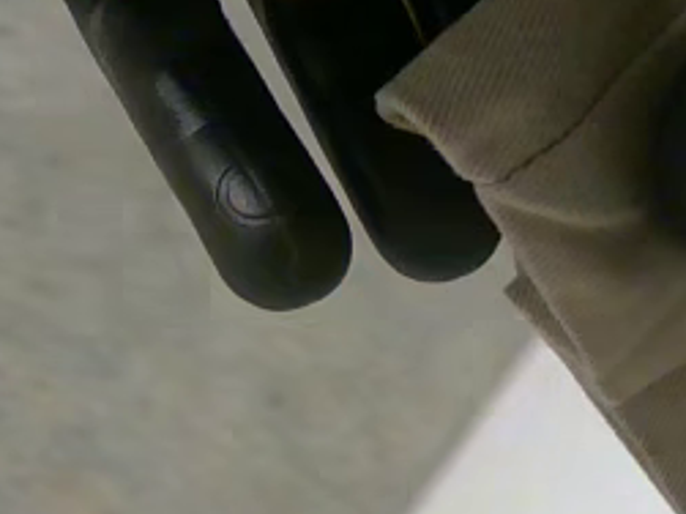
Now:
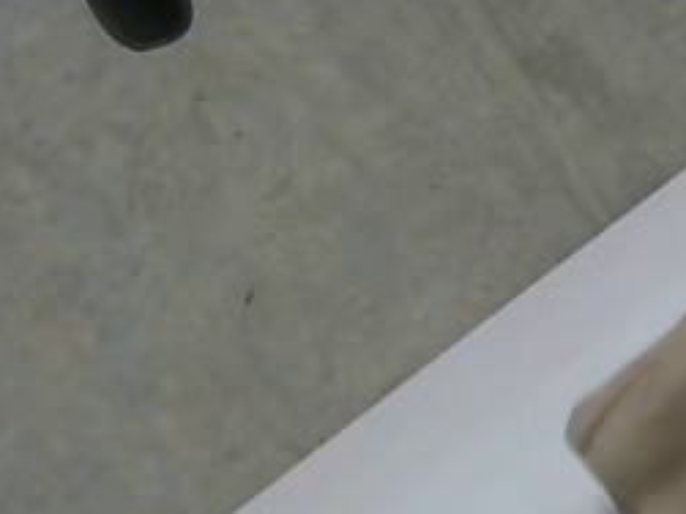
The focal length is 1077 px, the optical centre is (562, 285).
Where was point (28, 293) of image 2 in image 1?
[36, 469]
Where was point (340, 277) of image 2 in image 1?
[364, 348]
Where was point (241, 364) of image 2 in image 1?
[288, 474]
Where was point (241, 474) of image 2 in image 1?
out of view
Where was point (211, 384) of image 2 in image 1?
[262, 504]
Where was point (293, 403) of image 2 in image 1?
[355, 497]
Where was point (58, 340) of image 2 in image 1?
[84, 509]
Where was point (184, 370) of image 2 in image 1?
[229, 498]
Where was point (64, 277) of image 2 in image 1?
[69, 440]
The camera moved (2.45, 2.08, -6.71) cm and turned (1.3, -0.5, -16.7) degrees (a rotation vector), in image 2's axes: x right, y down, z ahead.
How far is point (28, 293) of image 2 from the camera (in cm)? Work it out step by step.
Same point in image 1: (36, 469)
Lens distortion: small
Without the rotation = (36, 469) rotated by (-1.3, 0.5, 16.7) degrees = (12, 335)
Disparity in y = 335 - 293 = 42 px
Pixels from centre = 335 - 285 = 50 px
Depth = (focal length · move down - pixels from centre · move ahead) / disparity = (1077 · 2.08 - 50 · (-6.71)) / 42 = (2240.16 - (-335.5)) / 42 = 2575.66 / 42 = 61.3 cm
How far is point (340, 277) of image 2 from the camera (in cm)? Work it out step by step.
Same point in image 1: (364, 348)
Lens distortion: small
Without the rotation = (364, 348) rotated by (-1.3, 0.5, 16.7) degrees = (360, 314)
Disparity in y = 314 - 277 = 37 px
Pixels from centre = 314 - 285 = 29 px
Depth = (focal length · move down - pixels from centre · move ahead) / disparity = (1077 · 2.08 - 29 · (-6.71)) / 37 = (2240.16 - (-194.59)) / 37 = 2434.75 / 37 = 65.8 cm
